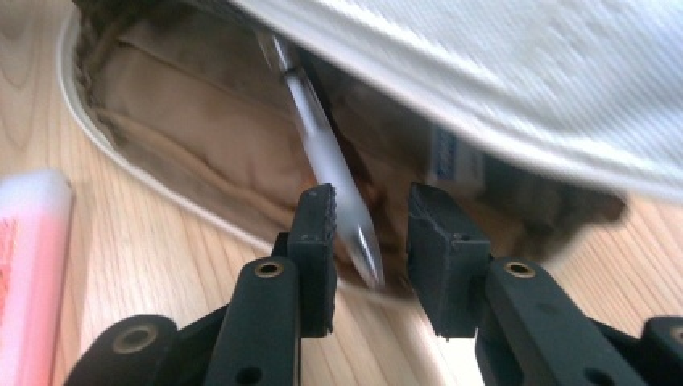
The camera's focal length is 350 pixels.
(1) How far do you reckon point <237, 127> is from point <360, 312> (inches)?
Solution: Roughly 3.5 inches.
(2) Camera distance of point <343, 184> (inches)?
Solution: I'd say 3.8 inches.
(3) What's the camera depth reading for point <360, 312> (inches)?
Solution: Close to 4.7 inches.
